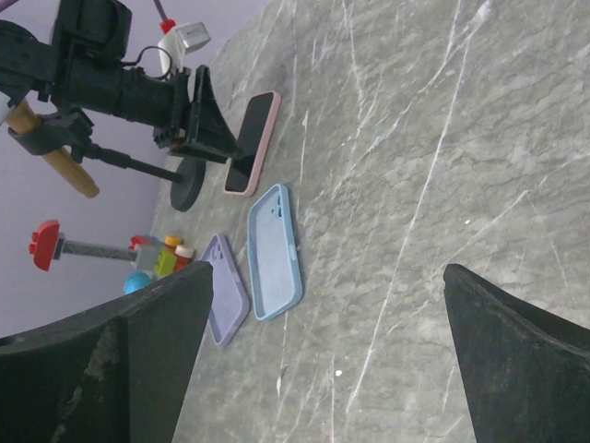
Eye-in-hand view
In a straight line, how far is the blue case near (276, 279) from the fingertips? No need to be exact.
Answer:
Roughly 310 mm.
